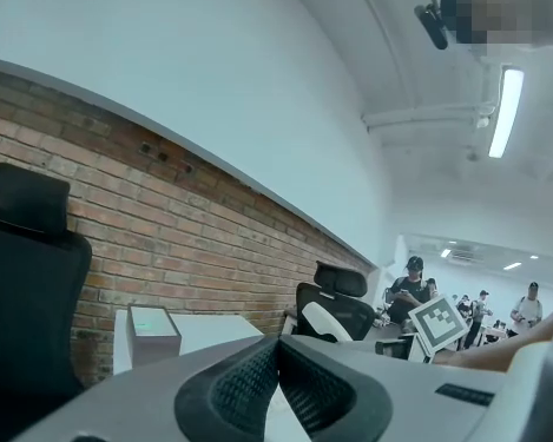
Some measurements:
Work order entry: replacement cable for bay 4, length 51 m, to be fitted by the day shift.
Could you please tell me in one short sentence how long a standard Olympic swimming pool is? A standard Olympic swimming pool is 50 metres long.
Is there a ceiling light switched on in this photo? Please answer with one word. Yes
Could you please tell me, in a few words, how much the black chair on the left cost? Sorry, the photo can't tell.
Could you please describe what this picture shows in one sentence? A wide-angle view from a gripper with dark, textured fingers shows an indoor room with a wall of exposed masonry, black office chairs, a square black-and-white marker and several people in the background.
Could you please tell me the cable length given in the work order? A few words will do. It is 51 m.
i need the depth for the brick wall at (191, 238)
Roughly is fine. 75 cm
